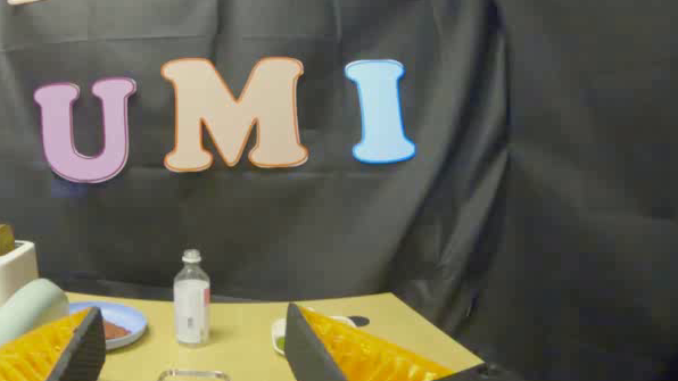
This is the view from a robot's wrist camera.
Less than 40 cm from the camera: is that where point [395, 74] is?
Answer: No
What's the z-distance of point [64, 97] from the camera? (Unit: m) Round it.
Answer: Close to 0.74 m.
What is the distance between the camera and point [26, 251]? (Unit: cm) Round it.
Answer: 50 cm.
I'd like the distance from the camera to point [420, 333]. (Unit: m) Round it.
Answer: Estimated at 0.62 m.
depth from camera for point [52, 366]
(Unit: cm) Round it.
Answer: 7 cm or so.
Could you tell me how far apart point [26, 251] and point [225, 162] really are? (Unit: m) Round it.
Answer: Around 0.51 m, point to point.
